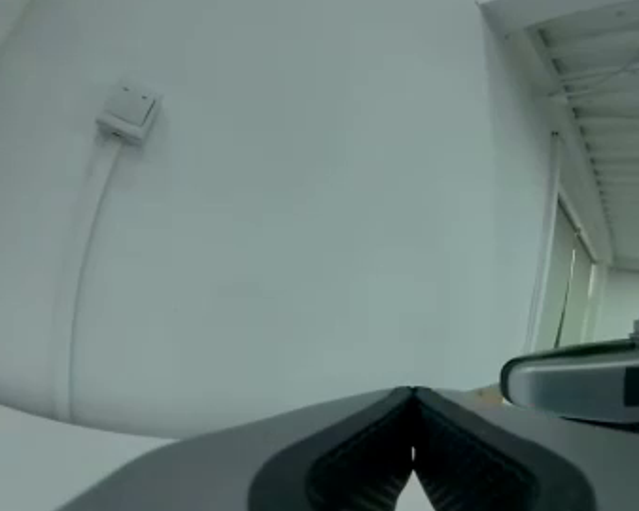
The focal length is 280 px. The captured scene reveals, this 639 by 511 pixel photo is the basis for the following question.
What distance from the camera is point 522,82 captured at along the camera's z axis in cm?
111.6

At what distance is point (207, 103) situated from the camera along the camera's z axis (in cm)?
50.1

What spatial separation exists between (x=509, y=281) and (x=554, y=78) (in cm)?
126.9

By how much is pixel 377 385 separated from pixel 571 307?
3.445 metres

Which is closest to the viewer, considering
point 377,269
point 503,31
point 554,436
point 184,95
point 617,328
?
point 554,436

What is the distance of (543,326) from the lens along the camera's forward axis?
2.002 meters

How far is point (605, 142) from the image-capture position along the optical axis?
1422 millimetres

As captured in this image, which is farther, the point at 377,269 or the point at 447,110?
the point at 447,110

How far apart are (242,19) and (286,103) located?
0.645ft

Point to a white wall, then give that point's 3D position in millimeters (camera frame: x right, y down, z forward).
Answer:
[246, 146], at (-145, -204, 547)

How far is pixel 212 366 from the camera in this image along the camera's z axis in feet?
1.795

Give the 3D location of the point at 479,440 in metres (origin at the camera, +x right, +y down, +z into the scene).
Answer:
(0.039, 0.051, 0.060)

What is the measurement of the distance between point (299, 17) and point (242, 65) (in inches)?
7.40

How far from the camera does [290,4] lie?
534mm

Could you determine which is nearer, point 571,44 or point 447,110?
point 447,110

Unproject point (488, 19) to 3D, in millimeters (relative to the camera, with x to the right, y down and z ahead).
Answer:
(684, -1102, 912)

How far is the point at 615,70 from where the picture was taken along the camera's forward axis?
2.882ft

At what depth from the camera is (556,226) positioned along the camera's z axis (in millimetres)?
1995
